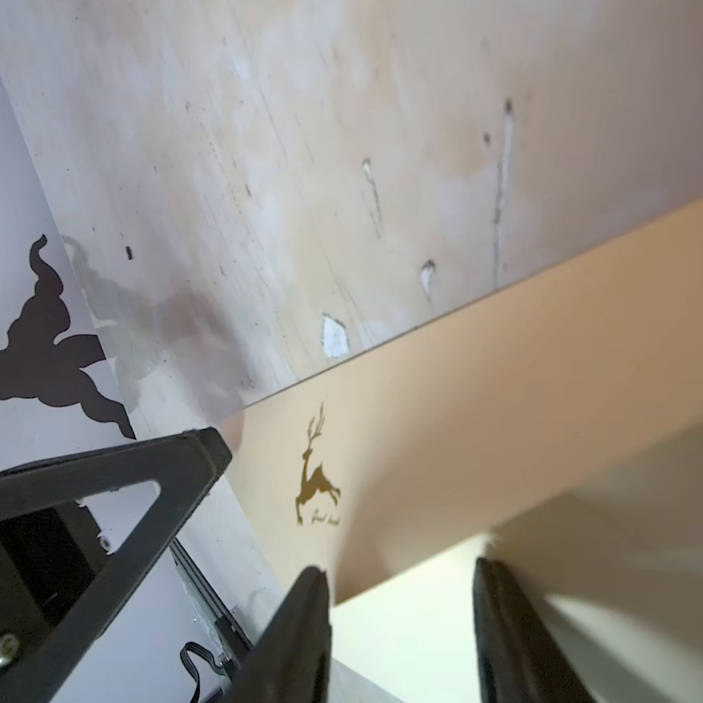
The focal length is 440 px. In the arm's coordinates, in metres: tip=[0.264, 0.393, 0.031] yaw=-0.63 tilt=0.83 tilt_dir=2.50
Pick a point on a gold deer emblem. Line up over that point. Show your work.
Gold deer emblem: at (315, 482)
Spot straight below the gripper: (445, 552)
Gap right in the image ≈ -0.054 m
Gap up in the image ≈ -0.014 m (measured in the arm's xy plane; from this camera angle, the point appears above the landing spot)
Image right, in the arm's axes = (cos(yaw), sin(yaw)) = (cos(-0.63), sin(-0.63)) = (0.808, -0.589)
Image up, in the arm's axes = (-sin(yaw), cos(yaw)) = (0.589, 0.808)
Move = gap right × image right + gap up × image up = -0.054 × (0.808, -0.589) + (-0.014) × (0.589, 0.808) = (-0.052, 0.020) m
Target = tip + move = (0.264, 0.393) + (-0.052, 0.020) = (0.212, 0.413) m
Distance to move = √((-0.052)² + 0.020²) = 0.056 m
Lined up before moving (within 0.02 m)? 0.056 ≥ 0.02, so no
